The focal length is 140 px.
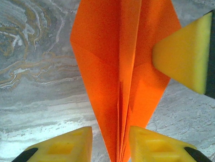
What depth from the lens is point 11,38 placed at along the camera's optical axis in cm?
10.6

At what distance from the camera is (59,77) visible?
0.385 feet

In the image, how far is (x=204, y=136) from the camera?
163mm

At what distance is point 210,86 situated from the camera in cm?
6.1

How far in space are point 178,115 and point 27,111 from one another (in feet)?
0.487

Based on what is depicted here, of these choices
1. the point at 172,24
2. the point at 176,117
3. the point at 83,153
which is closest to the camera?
the point at 83,153

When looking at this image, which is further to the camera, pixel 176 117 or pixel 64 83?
pixel 176 117

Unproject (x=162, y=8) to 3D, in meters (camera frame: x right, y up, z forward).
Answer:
(0.040, 0.053, 0.101)

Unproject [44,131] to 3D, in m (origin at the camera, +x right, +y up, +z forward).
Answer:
(-0.055, -0.044, 0.120)

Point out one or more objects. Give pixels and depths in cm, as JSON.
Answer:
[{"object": "plane", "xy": [110, 67], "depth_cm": 10.6}]

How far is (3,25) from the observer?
10.4 cm

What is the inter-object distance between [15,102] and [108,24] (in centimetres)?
9.7

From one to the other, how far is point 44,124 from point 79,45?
0.073m

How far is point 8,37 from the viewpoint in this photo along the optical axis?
0.347 feet

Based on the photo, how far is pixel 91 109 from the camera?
12.7 cm

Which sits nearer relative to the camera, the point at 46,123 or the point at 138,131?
the point at 138,131

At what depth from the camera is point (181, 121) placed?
0.153 metres
